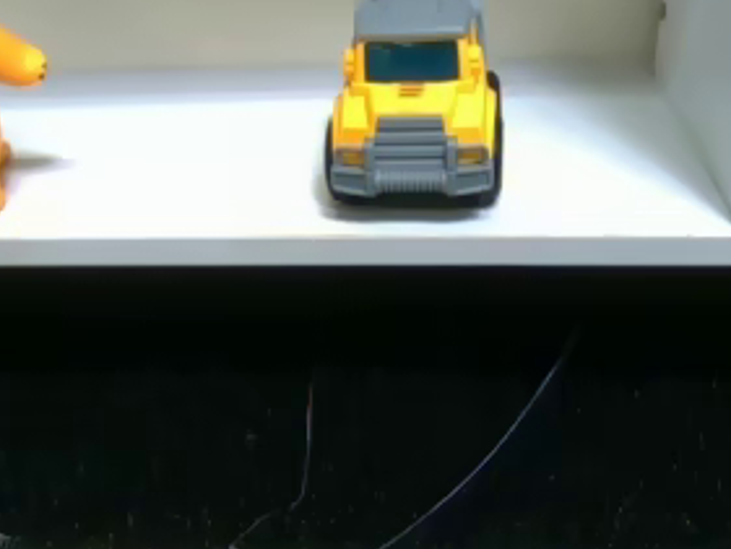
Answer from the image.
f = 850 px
Q1. How far does the camera sit from the spot at (256, 485)?
A1. I'd estimate 322 mm.

Q2. In this picture, how far from the camera is the spot at (159, 448)?
A2. 345 mm.

Q3. Estimate the distance from the camera to the spot at (479, 287).
A3. Around 441 mm.

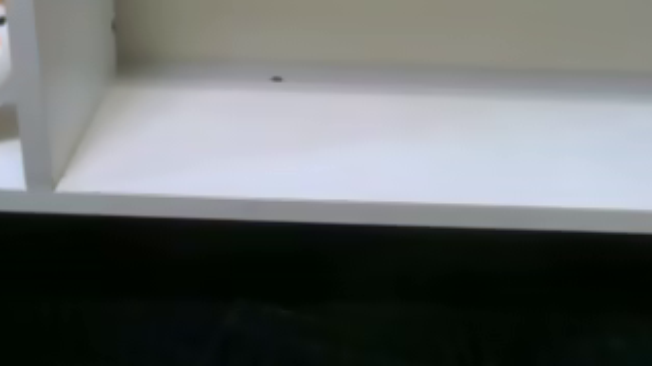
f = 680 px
Q4. How far does the camera sit from the spot at (297, 169)?
A4. I'd estimate 338 mm.

Q5. In this picture, how far from the camera is the spot at (130, 204)?
A5. 303 mm.

Q6. Estimate the distance from the camera to the spot at (574, 68).
A6. Around 498 mm.

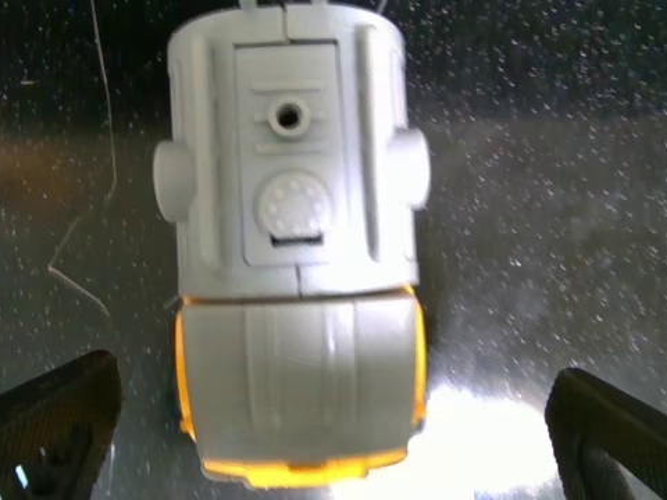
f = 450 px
Q7. How far does the camera sit from the spot at (600, 297)?
A7. I'd estimate 150 mm.

Q8. In this picture, how far from the camera is the spot at (538, 354)?
A8. 146 mm.

Q9. Estimate the distance from the camera to the spot at (626, 139).
A9. Around 154 mm.

